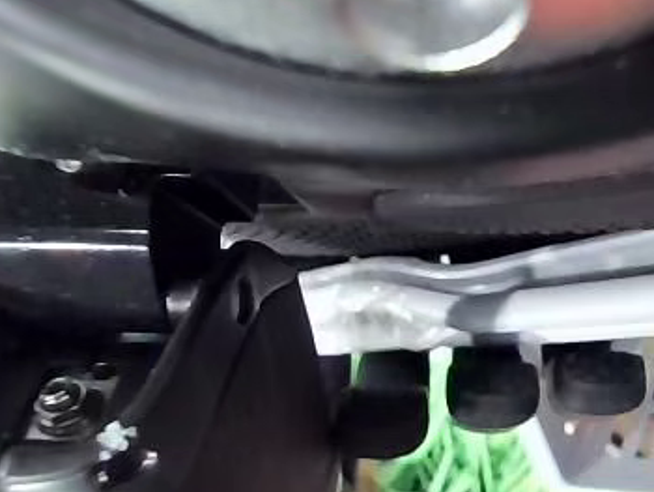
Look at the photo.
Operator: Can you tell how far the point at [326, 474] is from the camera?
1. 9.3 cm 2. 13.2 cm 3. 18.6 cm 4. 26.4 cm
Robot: 1
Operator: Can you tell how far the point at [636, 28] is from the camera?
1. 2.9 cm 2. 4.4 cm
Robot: 2
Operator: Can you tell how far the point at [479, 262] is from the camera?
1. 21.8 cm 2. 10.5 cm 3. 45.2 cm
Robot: 2
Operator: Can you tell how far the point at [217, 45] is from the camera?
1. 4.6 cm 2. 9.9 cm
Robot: 1
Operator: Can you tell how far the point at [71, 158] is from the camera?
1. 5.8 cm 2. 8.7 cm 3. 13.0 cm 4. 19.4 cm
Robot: 1
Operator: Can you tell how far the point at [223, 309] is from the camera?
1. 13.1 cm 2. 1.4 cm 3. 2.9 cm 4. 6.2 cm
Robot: 4
